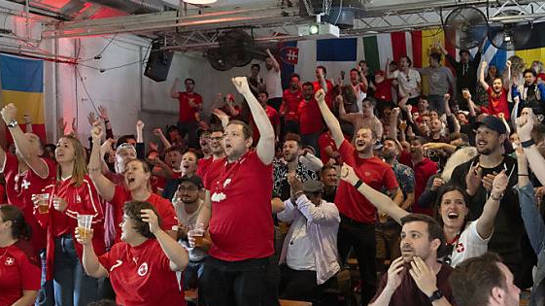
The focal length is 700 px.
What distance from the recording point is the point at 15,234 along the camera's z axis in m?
4.49

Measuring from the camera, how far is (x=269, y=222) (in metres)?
4.49

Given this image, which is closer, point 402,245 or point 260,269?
point 402,245

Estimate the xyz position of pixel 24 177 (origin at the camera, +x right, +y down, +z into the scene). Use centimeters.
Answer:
(-191, 19, 542)

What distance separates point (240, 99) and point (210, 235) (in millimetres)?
10071

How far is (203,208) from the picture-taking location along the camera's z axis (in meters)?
4.53

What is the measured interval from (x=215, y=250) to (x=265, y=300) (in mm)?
727

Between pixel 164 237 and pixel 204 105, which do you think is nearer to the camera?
pixel 164 237

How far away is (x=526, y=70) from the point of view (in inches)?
438

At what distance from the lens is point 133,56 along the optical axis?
13355 mm

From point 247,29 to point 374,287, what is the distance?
6.79 m

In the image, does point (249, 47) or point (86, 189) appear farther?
point (249, 47)

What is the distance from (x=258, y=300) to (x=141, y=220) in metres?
0.91

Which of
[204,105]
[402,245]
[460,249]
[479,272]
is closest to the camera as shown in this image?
[479,272]

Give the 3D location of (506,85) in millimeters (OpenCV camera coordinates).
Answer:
(3573, -1022, 10652)

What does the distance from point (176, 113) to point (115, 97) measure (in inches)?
71.7

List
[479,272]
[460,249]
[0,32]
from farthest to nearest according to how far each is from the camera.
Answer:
[0,32] → [460,249] → [479,272]

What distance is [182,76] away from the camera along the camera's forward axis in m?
14.6

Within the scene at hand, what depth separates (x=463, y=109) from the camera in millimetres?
11688

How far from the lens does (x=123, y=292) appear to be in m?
4.07

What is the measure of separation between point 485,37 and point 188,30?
460 cm

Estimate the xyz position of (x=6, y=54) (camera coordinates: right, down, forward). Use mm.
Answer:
(-3934, -1451, 10426)

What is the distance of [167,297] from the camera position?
13.3 ft
